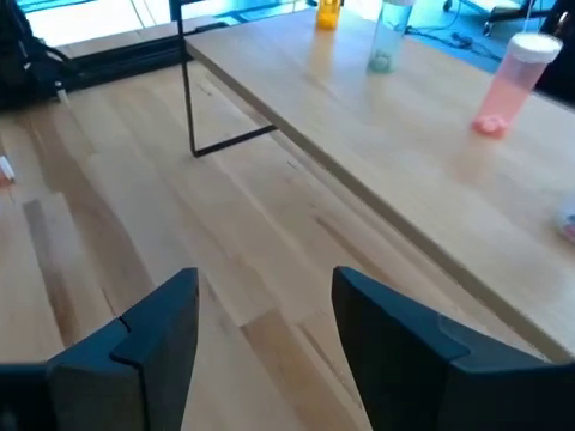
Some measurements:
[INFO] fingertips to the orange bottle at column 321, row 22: Right: 8 centimetres; up: 10 centimetres; forward: 35 centimetres
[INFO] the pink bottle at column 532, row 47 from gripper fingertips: 23 centimetres
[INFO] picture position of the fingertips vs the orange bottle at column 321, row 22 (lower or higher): Lower
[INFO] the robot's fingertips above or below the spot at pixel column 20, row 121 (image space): Below
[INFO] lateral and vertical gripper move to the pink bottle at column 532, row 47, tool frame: Right: 16 centimetres; up: 7 centimetres
